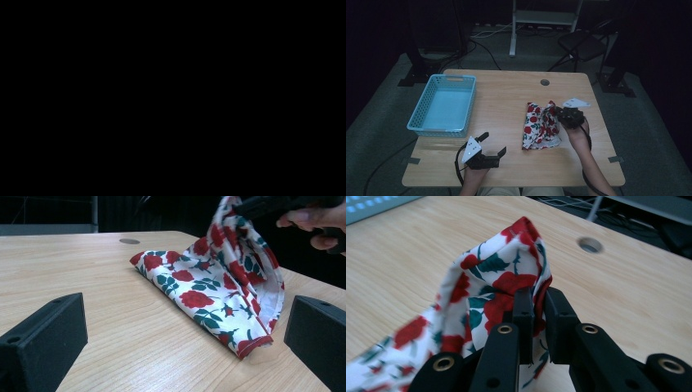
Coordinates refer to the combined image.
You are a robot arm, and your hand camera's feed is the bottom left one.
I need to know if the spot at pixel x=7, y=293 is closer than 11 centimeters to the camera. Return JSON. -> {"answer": false}
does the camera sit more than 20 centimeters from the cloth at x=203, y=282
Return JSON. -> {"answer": true}
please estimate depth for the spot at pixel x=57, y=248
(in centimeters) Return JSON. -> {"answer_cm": 38.3}
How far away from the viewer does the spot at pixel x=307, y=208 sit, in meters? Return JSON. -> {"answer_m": 0.245}
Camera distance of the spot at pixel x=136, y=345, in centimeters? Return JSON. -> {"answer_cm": 18.8}
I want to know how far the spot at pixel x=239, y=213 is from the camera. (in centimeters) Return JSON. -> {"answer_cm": 27.4}
